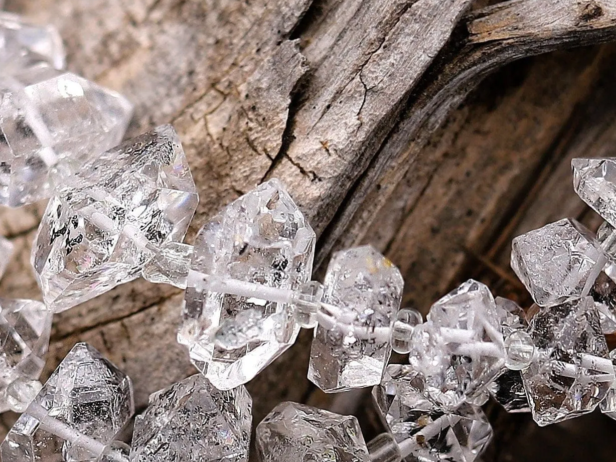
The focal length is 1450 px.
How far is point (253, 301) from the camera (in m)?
0.092
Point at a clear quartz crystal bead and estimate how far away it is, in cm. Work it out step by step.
Pixel: (246, 285)
Endpoints: (216, 385), (276, 182)
Apparent size = √((276 − 216)² + (385 − 182)²) = 212 px
Physical size ≈ 1.4 cm
Depth = focal length × physical size / apparent size = 1450 × 1.4 / 212 = 9.6 cm
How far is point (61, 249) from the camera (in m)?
0.094
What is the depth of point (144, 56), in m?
0.108
